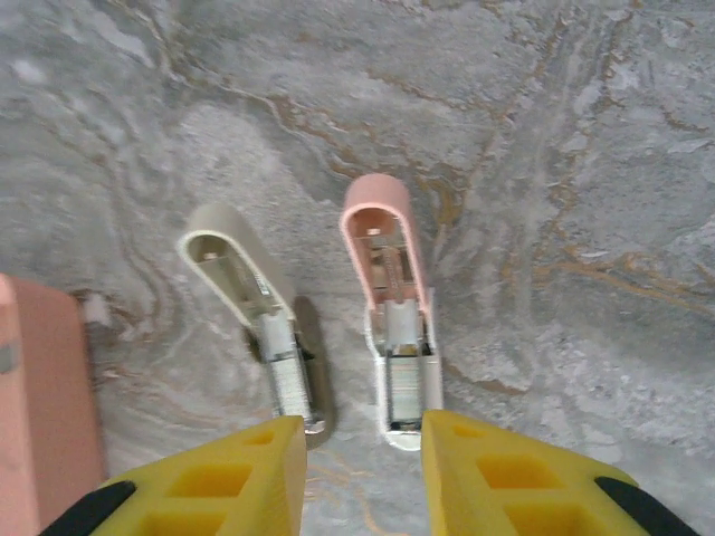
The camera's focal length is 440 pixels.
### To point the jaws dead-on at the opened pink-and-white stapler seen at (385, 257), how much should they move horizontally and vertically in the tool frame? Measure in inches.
0.4 in right and 0.2 in up

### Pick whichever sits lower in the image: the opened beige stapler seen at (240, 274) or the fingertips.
the fingertips

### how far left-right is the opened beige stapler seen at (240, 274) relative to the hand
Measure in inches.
1.9 in left

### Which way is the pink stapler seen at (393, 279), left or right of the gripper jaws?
right

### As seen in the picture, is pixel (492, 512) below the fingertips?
yes

